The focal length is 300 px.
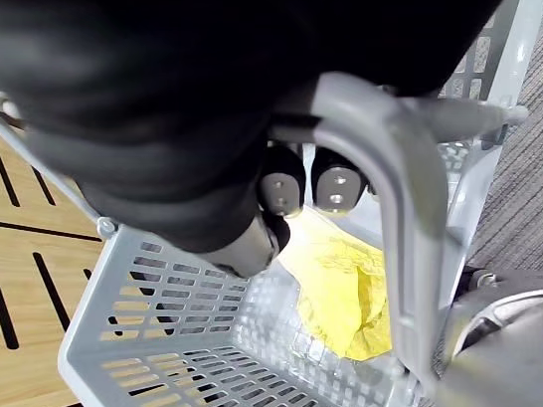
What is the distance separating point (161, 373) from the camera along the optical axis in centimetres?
28.2

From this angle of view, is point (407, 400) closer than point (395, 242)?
No

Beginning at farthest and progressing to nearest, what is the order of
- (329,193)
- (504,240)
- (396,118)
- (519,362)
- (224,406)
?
(504,240) → (224,406) → (519,362) → (329,193) → (396,118)

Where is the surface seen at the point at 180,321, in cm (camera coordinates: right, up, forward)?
(-10.2, -13.3, 33.1)

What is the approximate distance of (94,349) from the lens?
0.898 feet

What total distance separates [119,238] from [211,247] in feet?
0.756

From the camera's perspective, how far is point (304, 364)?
0.344 meters

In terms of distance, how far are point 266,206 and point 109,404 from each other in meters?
0.240

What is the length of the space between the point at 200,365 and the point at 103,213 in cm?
30.5

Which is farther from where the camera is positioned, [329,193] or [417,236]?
[329,193]

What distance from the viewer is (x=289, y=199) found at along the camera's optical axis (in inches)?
3.71

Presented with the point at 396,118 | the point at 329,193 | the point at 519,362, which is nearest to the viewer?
the point at 396,118

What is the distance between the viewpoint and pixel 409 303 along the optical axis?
7.8 cm

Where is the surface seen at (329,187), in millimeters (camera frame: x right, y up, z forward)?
(17, 4, 87)

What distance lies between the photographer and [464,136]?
76 millimetres

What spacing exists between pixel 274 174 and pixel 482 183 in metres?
0.128

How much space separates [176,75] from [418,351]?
9.9 centimetres

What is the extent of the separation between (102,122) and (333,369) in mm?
355

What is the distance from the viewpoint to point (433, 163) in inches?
2.31

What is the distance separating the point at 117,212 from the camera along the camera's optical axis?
0.222 feet

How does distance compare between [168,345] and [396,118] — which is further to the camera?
[168,345]

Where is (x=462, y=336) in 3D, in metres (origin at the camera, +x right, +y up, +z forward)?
(0.106, -0.074, 0.159)

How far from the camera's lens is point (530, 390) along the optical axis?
0.124 m
